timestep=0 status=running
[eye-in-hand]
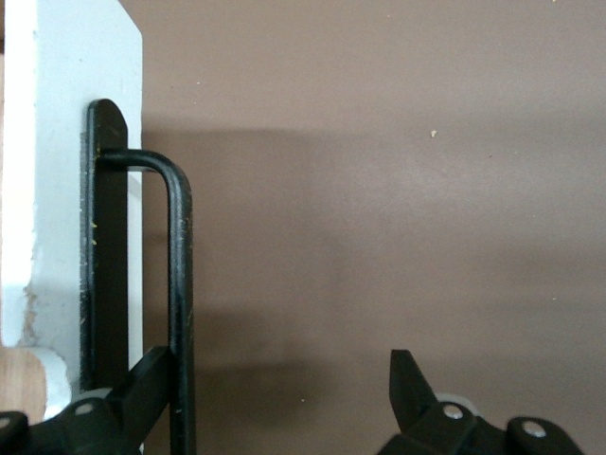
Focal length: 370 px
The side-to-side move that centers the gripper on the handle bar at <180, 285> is 39 mm to the left.
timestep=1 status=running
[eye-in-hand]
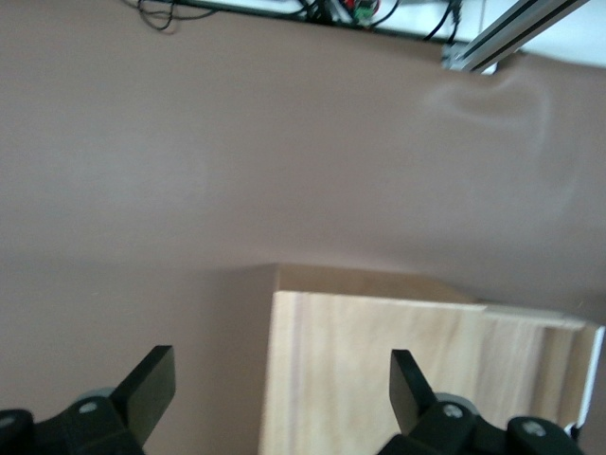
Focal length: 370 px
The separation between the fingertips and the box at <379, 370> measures 316 mm.
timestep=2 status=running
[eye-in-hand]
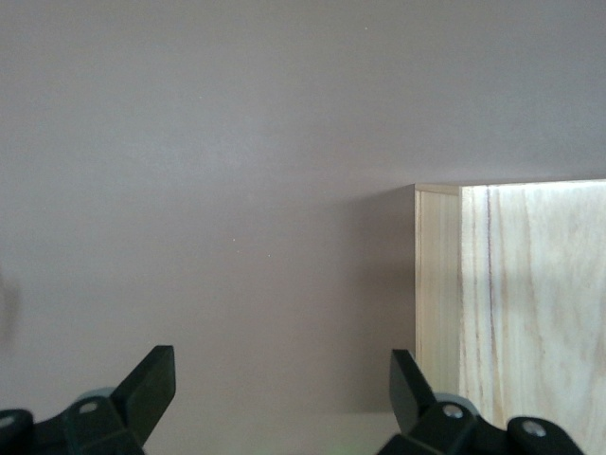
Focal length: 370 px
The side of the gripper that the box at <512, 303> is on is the right.
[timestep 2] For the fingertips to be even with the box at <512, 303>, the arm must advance 244 mm.
